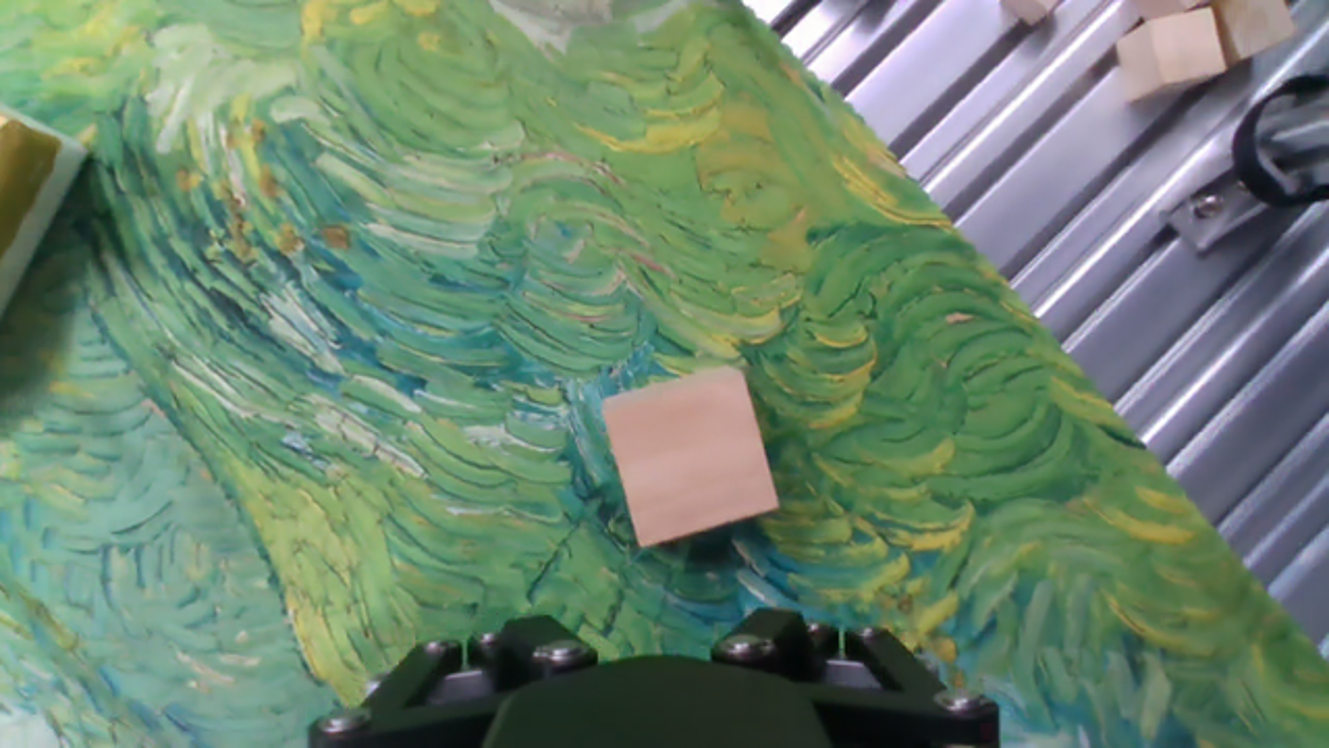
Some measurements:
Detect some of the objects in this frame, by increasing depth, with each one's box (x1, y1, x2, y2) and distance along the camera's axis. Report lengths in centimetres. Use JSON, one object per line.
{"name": "wooden cube", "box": [604, 368, 779, 546], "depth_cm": 38.5}
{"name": "yellow and white box", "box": [0, 108, 87, 316], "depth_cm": 38.8}
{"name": "wooden cube", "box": [1117, 8, 1227, 102], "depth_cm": 42.3}

